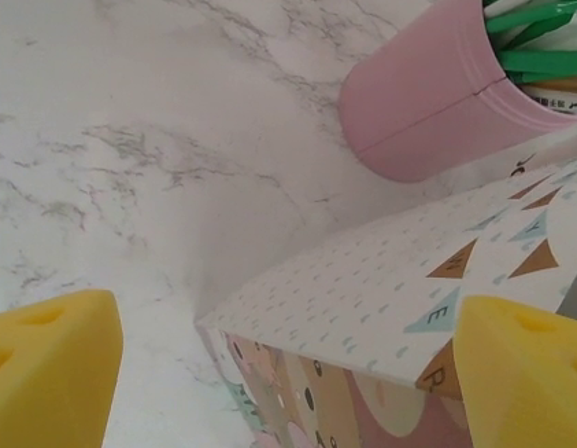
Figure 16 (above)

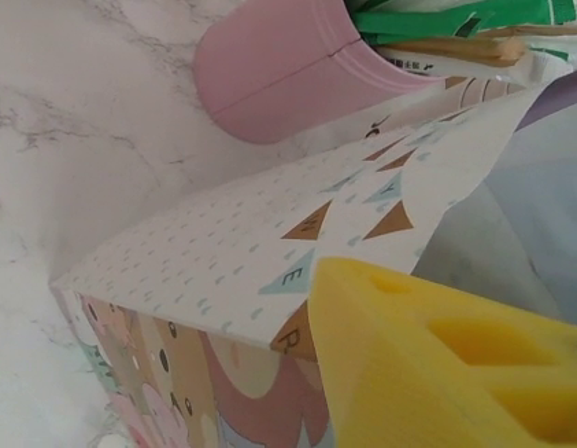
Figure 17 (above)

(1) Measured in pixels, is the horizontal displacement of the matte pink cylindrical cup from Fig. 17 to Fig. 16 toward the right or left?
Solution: right
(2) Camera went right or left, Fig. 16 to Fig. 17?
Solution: right
